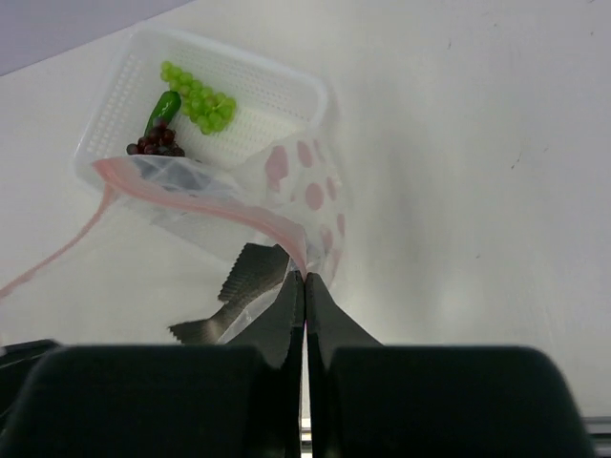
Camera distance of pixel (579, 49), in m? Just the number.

0.468

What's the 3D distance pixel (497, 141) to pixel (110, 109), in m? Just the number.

0.555

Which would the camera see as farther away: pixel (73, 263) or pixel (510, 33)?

pixel (73, 263)

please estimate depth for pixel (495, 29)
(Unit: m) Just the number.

0.499

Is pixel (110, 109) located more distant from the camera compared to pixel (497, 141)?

Yes.

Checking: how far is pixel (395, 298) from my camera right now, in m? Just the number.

0.497

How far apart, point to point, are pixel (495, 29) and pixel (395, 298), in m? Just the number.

0.387

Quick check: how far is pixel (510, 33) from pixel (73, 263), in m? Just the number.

0.779

